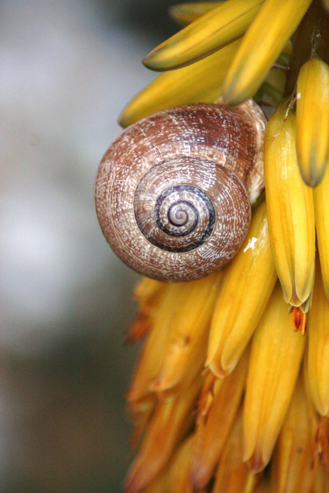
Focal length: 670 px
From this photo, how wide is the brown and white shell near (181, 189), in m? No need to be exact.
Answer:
Approximately 0.03m.
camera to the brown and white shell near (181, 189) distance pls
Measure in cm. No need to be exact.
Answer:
Approximately 10cm.
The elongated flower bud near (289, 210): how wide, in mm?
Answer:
Approximately 6mm.
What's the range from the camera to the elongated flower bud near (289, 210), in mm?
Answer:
Approximately 92mm.
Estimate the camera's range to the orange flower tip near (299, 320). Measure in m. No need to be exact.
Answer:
Approximately 0.09m.
